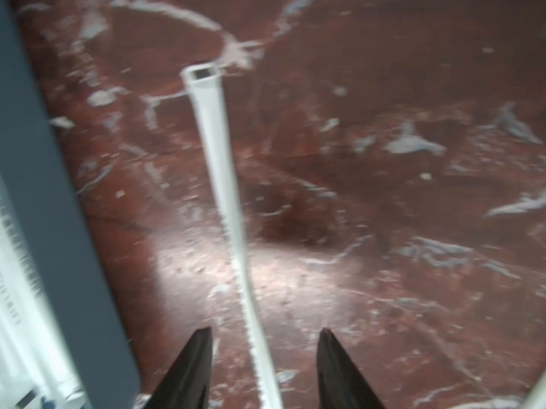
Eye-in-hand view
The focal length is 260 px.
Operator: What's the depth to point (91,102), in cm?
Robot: It's about 13.0 centimetres away.
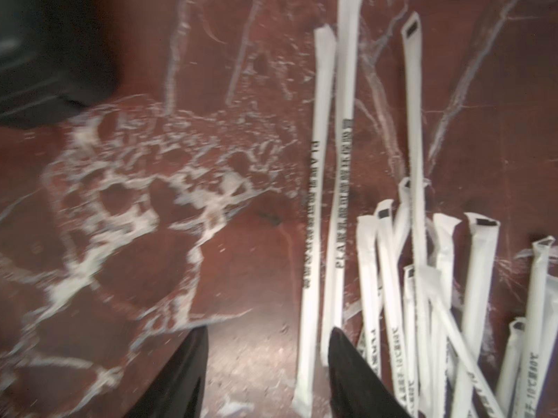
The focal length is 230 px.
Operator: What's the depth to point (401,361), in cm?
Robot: It's about 15.5 centimetres away.
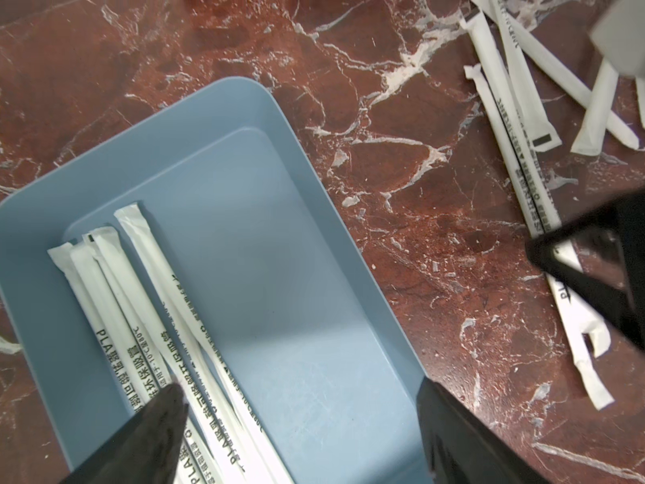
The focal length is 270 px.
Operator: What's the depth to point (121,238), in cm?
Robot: It's about 17.8 centimetres away.
